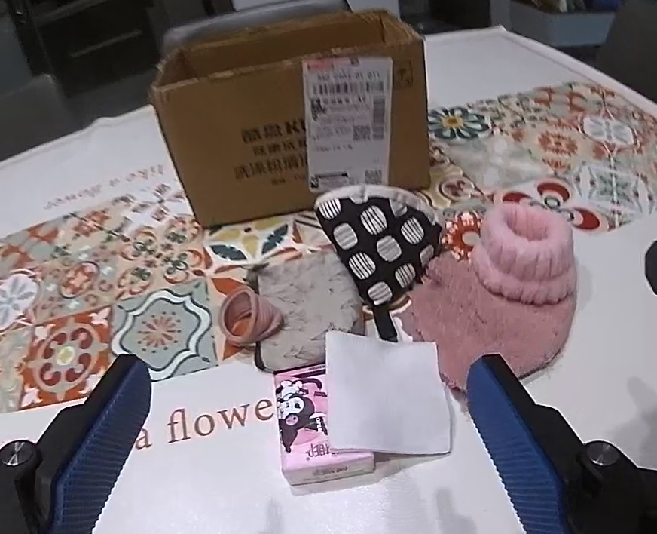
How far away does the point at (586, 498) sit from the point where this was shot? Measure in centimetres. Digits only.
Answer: 6.6
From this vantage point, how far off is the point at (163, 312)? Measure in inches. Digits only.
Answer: 14.4
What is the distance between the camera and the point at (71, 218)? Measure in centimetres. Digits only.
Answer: 49.5
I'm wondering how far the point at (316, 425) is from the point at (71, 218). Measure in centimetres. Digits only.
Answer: 41.5
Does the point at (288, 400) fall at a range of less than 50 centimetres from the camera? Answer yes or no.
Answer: Yes.
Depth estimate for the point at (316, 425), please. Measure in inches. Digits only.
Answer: 9.8
